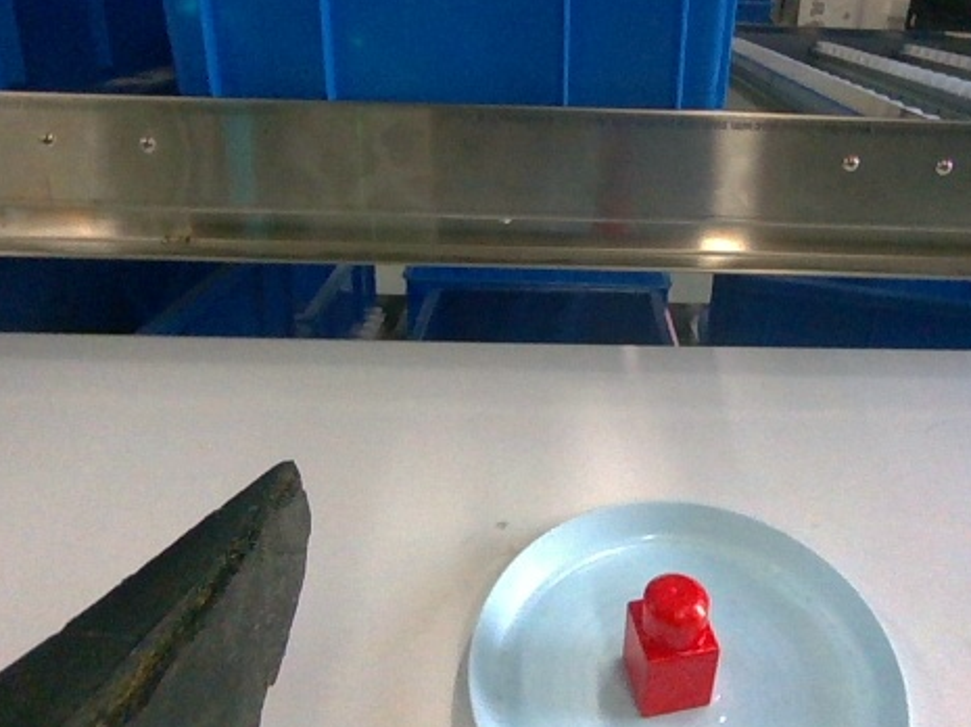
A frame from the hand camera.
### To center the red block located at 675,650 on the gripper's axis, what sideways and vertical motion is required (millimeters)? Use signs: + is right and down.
26, 215

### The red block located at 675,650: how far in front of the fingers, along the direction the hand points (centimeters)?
14.3

